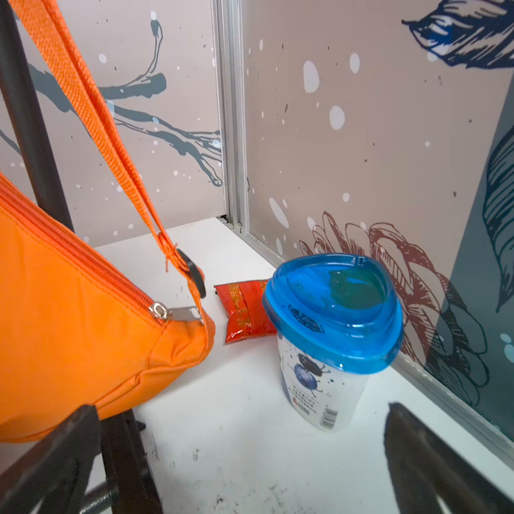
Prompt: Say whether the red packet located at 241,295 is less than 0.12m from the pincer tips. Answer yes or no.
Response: No

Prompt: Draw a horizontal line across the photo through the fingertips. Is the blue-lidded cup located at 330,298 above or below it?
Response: The blue-lidded cup located at 330,298 appears above the fingertips in the photo.

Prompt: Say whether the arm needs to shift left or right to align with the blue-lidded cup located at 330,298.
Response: Hmm, right.

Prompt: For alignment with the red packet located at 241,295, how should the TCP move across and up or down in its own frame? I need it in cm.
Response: The sideways and vertical offset from the gripper's axis to the red packet located at 241,295 is 0.1cm left and 10.4cm down.

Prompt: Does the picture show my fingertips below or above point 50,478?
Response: In the picture, the fingertips are above point 50,478.

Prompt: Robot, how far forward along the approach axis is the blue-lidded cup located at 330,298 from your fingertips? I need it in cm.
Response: Estimated 12.5cm.

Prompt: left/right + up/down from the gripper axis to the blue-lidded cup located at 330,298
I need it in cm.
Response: It's 6.8cm right and 4.2cm down in the gripper's frame.

